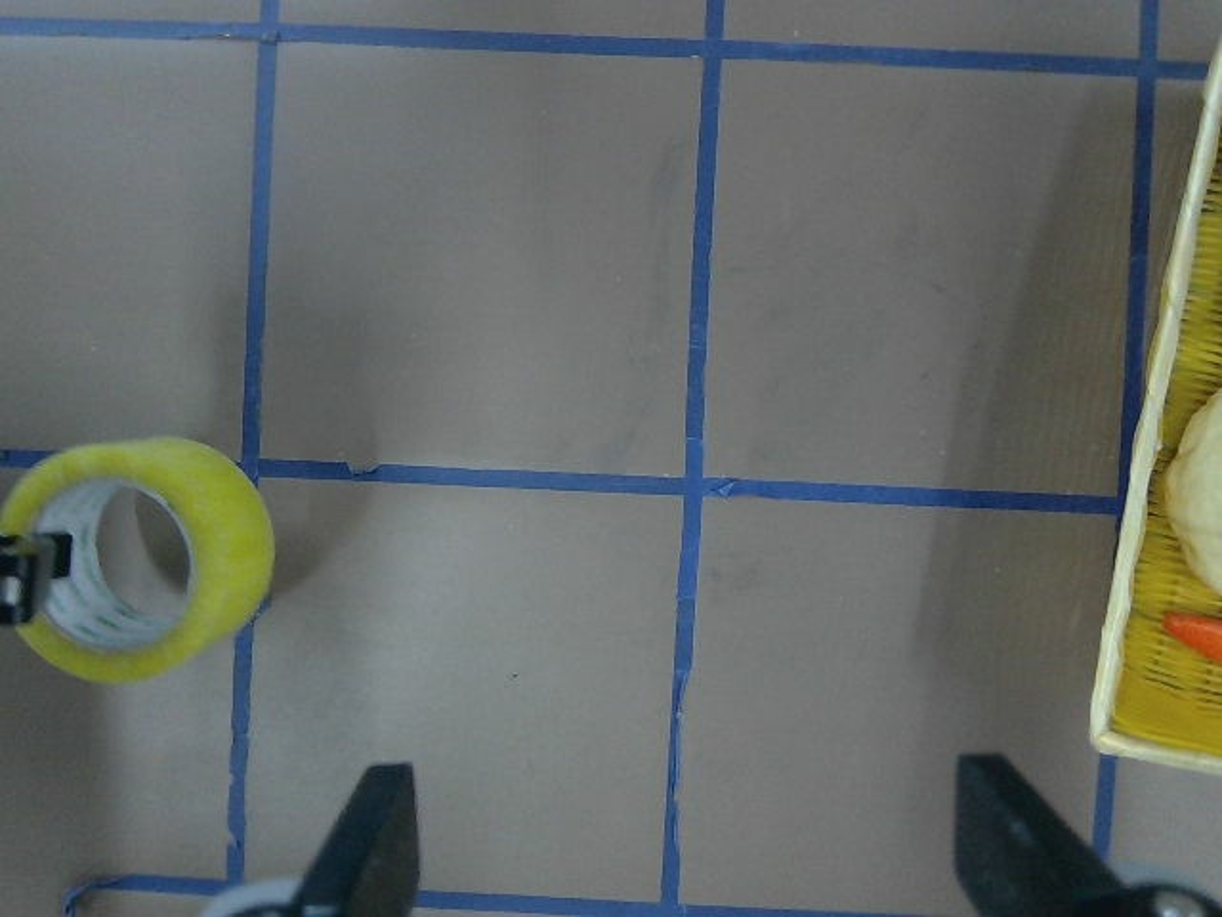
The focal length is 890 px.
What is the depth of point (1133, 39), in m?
0.476
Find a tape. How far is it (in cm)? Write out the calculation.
Location: (90, 635)
Edges: (121, 441), (160, 673)
Span in the image = √((160 − 121)² + (673 − 441)²) = 235 px
Physical span ≈ 10.8 cm
Distance = focal length × physical span ÷ span in the image = 890 × 10.8 ÷ 235 = 40.9 cm
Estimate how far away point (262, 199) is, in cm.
48.4
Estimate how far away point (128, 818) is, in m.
0.496
